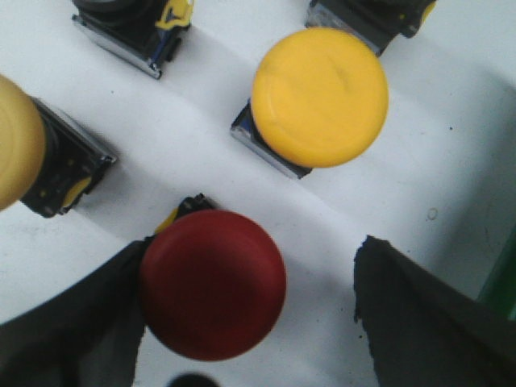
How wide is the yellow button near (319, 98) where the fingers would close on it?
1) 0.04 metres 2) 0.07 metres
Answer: 1) 0.04 metres
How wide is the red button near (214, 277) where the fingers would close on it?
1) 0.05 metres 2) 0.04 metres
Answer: 2) 0.04 metres
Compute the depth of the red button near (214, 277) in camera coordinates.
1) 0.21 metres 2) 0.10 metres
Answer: 2) 0.10 metres
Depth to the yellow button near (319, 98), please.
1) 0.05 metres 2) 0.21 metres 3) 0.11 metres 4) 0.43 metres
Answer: 3) 0.11 metres
